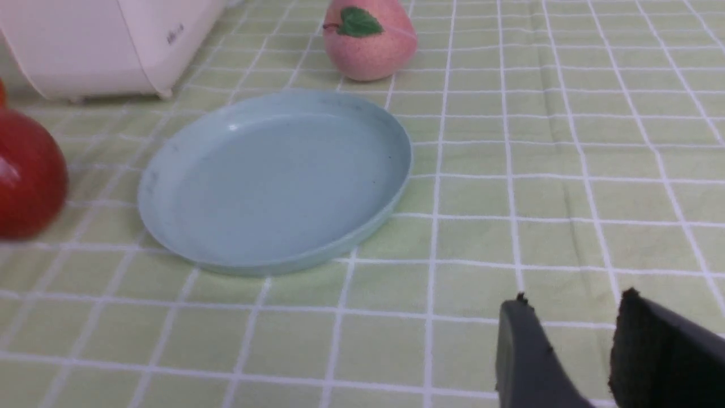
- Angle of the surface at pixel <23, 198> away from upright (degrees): 0
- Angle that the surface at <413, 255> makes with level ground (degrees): 0
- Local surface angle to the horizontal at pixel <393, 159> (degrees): 24
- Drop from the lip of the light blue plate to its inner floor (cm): 1.5
